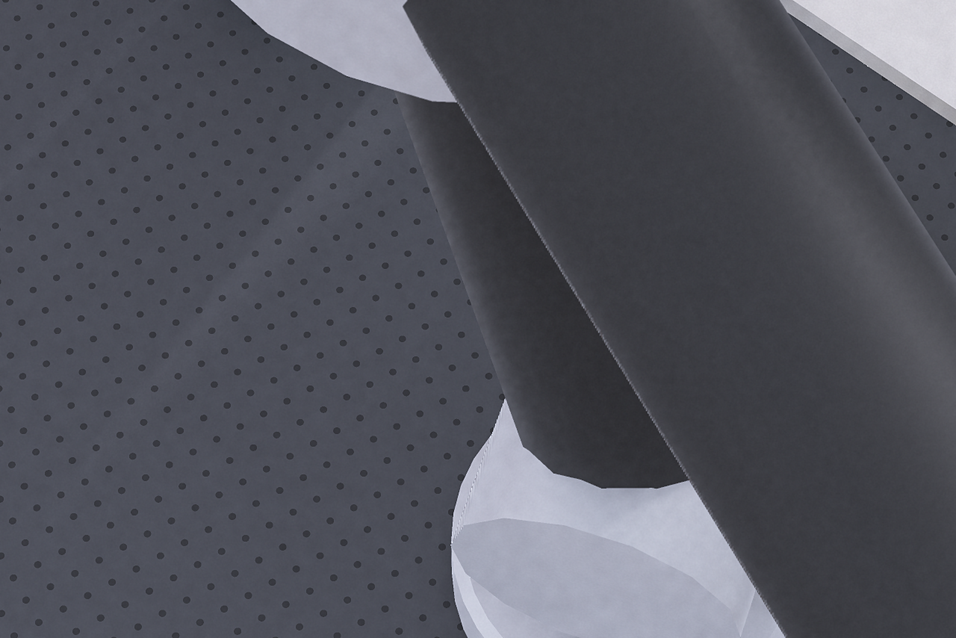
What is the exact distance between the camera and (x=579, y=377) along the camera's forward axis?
0.84m

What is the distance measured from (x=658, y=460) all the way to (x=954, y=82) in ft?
0.96

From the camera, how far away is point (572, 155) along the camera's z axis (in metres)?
0.64

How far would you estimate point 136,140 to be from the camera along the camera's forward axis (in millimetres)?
1123

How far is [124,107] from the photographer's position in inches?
44.45

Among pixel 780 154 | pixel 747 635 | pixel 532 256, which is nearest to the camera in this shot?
pixel 780 154

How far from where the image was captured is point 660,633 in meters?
0.95

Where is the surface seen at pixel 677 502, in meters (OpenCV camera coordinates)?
(0.058, 0.053, 0.901)

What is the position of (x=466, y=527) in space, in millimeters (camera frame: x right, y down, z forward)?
(-3, 62, 922)

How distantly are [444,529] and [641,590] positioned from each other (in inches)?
5.95

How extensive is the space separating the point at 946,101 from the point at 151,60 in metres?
0.29

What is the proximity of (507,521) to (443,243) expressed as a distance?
21.8cm

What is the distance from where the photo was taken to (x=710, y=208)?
62.3cm

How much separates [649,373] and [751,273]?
34 millimetres

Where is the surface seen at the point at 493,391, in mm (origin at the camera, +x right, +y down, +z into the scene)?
(5, 25, 1080)

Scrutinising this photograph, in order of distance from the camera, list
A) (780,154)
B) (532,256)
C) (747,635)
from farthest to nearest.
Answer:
1. (747,635)
2. (532,256)
3. (780,154)

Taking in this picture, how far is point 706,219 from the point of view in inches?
24.54

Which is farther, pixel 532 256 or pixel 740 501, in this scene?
pixel 532 256

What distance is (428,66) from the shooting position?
68.1 cm

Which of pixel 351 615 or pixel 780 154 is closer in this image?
pixel 780 154

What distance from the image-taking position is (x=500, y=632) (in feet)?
3.30

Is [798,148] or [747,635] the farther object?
[747,635]

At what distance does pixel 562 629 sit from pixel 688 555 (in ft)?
0.29
